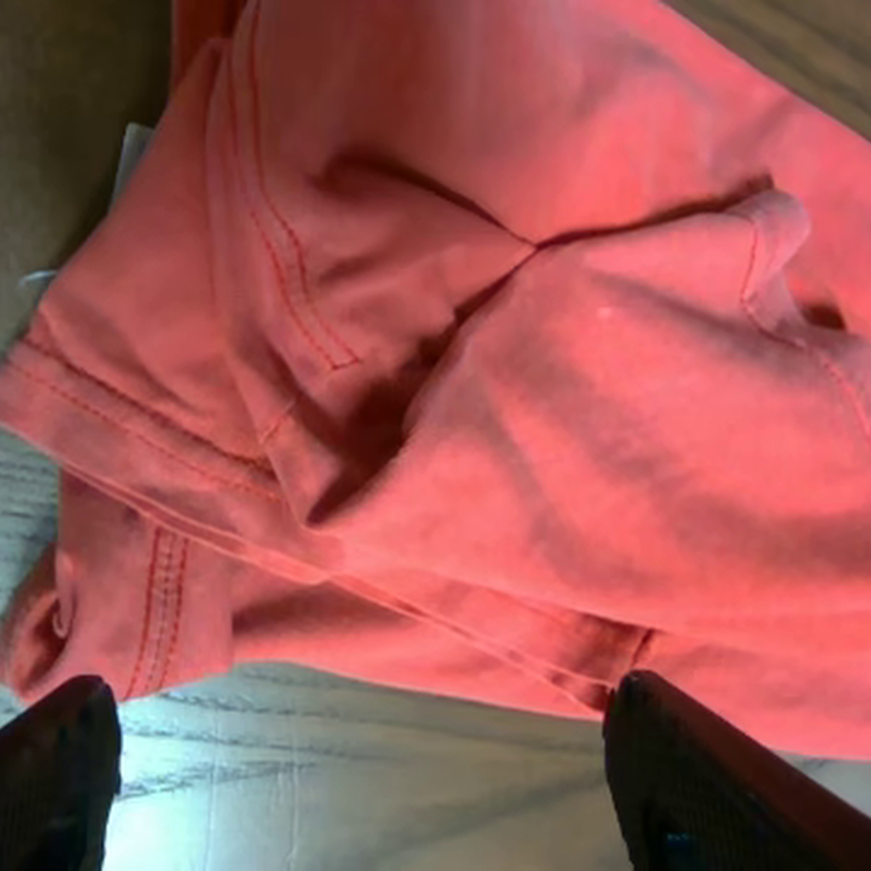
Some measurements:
Prompt: can u tell if the red cloth at pixel (538, 383) is left or right of gripper
Response: right

Prompt: What distance along the pointing axis separates the jaws from the red cloth at pixel (538, 383)?
Response: 10.4 cm

